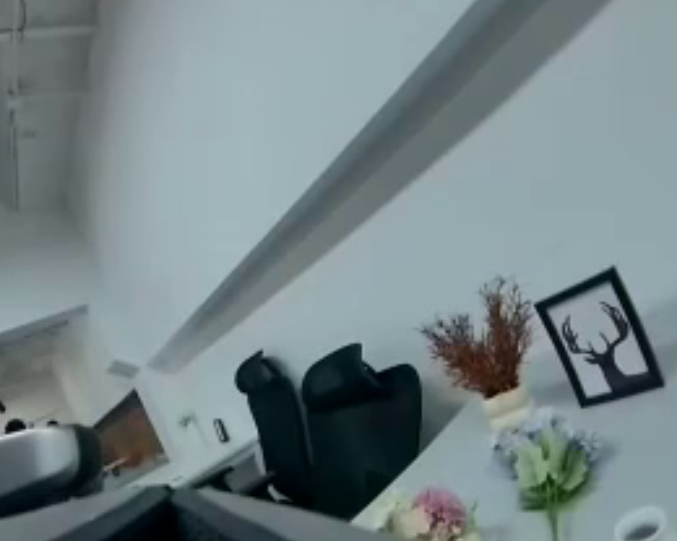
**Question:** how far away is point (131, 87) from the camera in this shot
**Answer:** 1.62 m

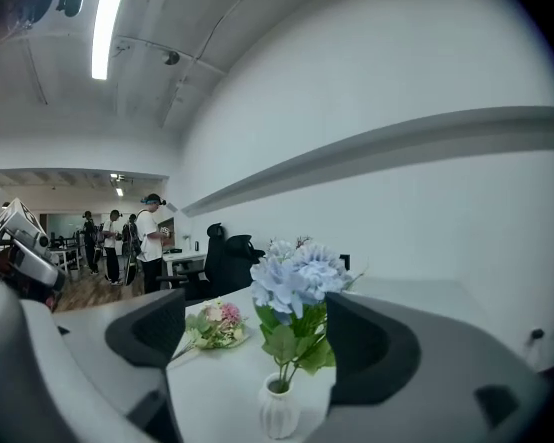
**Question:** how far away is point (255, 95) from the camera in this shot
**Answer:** 1.07 m

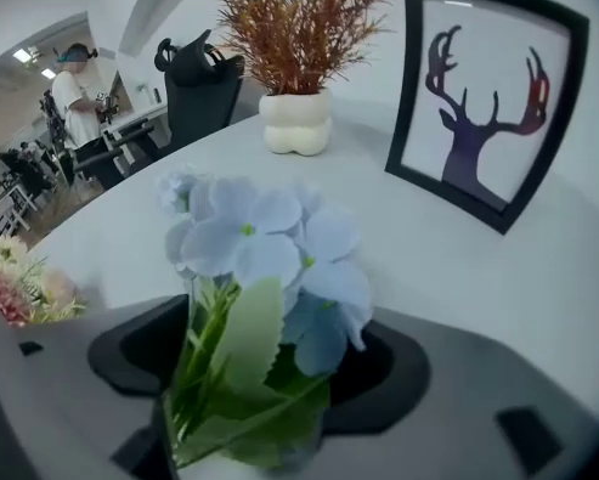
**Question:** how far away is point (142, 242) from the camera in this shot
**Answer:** 0.14 m

